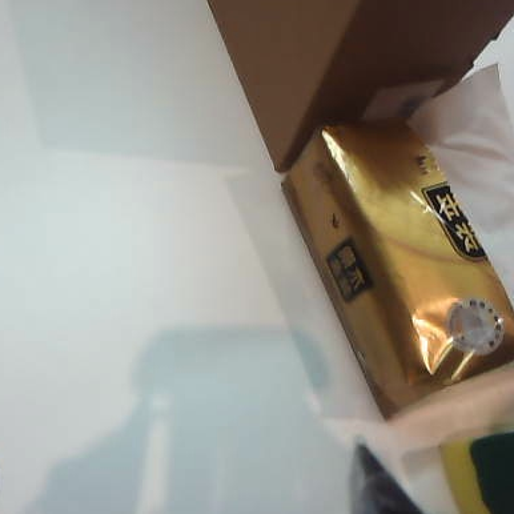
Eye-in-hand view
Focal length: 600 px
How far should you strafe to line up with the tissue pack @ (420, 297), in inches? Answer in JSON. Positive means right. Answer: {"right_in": 3.6}
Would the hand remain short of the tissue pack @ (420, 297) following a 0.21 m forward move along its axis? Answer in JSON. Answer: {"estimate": false}
